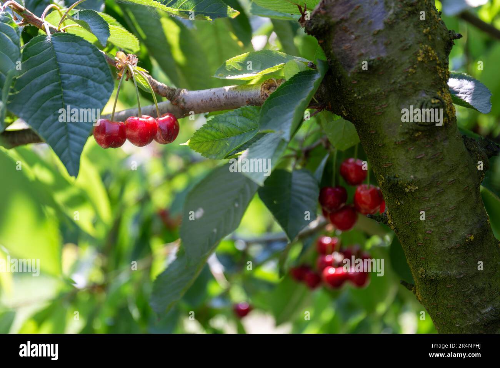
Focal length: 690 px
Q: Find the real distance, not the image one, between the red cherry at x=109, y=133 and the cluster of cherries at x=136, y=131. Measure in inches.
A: Roughly 0.7 inches.
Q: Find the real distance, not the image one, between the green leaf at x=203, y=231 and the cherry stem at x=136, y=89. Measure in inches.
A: Roughly 4.3 inches.
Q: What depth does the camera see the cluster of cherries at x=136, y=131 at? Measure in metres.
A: Roughly 0.451 metres.
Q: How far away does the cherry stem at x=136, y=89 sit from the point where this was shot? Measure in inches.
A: Roughly 18.3 inches.
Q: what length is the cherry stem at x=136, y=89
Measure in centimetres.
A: Roughly 3.5 centimetres.
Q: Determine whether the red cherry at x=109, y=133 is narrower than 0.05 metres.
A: Yes.
